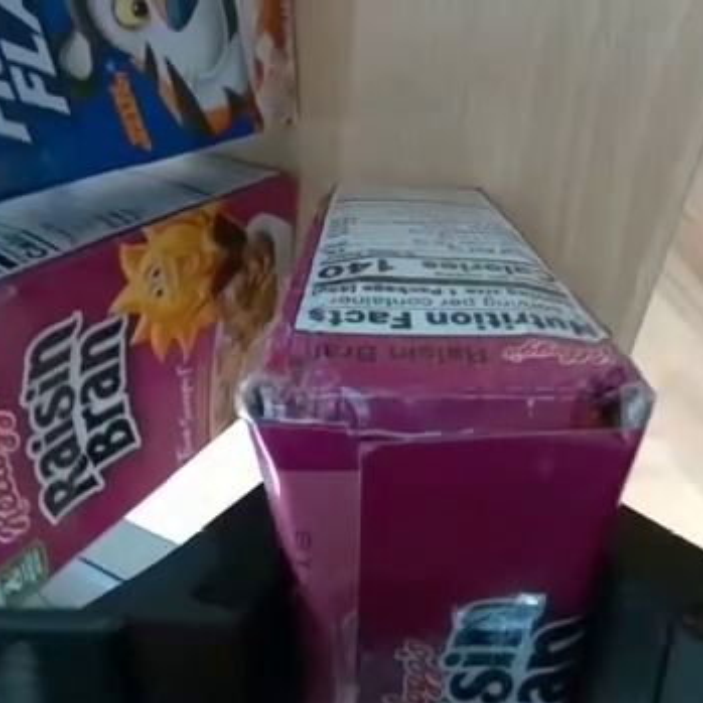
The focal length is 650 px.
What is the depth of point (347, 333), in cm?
7.1
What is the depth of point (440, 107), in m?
0.165
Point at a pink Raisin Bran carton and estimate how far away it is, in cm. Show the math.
Position in the image: (448, 399)
Edge pixels: (260, 456), (633, 456)
Span in the image = 633 − 260 = 373 px
Actual span ≈ 3.6 cm
Depth = focal length × actual span ÷ span in the image = 650 × 3.6 ÷ 373 = 6.3 cm
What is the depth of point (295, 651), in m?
0.074
